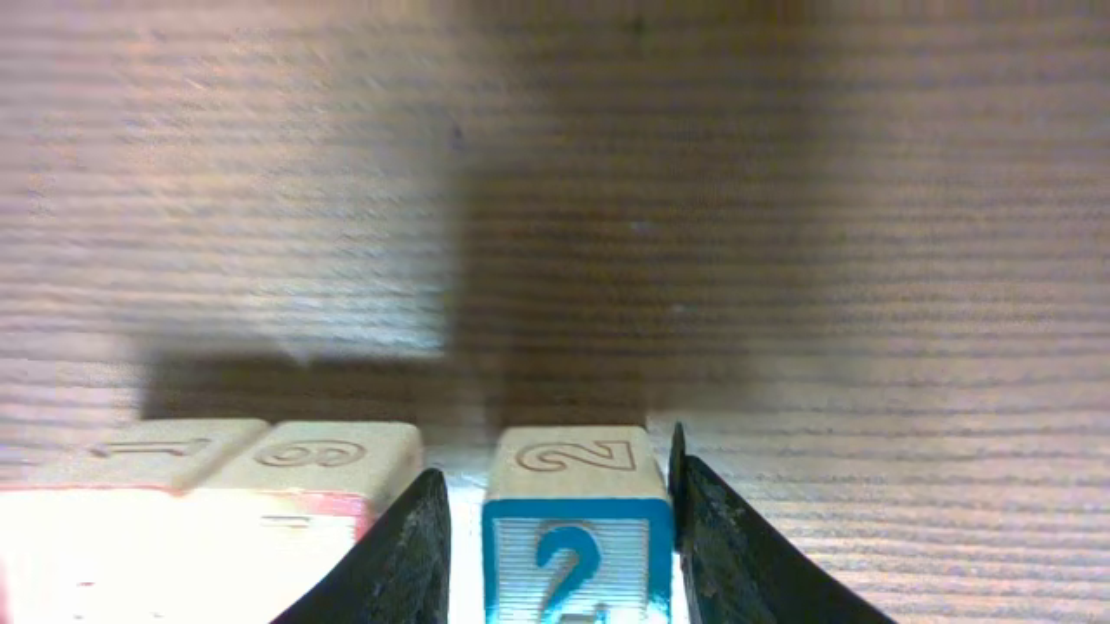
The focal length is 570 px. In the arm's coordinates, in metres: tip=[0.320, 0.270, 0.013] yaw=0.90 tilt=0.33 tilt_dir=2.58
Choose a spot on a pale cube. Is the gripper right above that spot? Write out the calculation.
Pale cube: at (150, 468)
Going straight down, the gripper lands at: (548, 515)
Gap right in the picture ≈ -0.067 m
Gap up in the picture ≈ 0.008 m
Picture right, in the arm's axes = (cos(yaw), sin(yaw)) = (cos(0.90), sin(0.90)) = (0.622, 0.783)
Picture up, in the arm's axes = (-sin(yaw), cos(yaw)) = (-0.783, 0.622)
Move = gap right × picture right + gap up × picture up = -0.067 × (0.622, 0.783) + 0.008 × (-0.783, 0.622) = (-0.048, -0.047) m
Target = tip + move = (0.320, 0.270) + (-0.048, -0.047) = (0.272, 0.223) m
Length of the move = √((-0.048)² + (-0.047)²) = 0.067 m
Lined up (within 0.02 m)? 0.067 ≥ 0.02, so no
